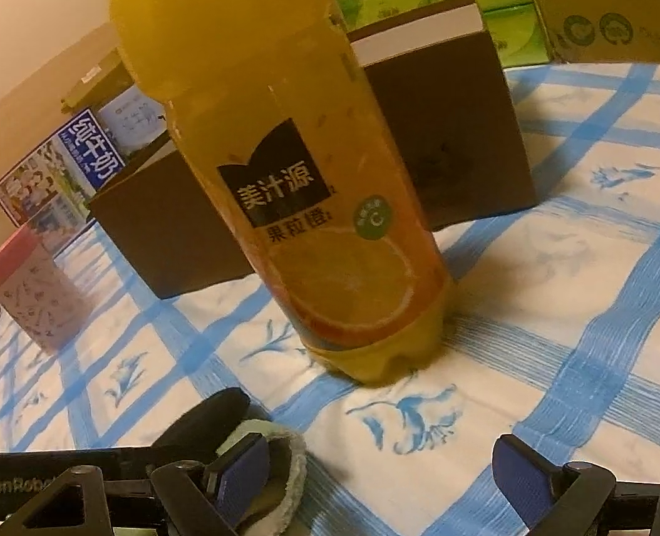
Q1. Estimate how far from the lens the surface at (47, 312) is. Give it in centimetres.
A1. 46.4 centimetres.

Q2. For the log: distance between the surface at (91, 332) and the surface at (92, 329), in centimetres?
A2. 0.6 centimetres.

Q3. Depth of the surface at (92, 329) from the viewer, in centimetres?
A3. 46.4 centimetres.

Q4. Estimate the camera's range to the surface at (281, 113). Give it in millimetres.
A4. 162 millimetres.

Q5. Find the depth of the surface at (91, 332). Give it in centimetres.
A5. 45.9 centimetres.

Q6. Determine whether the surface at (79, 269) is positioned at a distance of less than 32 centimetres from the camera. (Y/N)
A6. N.

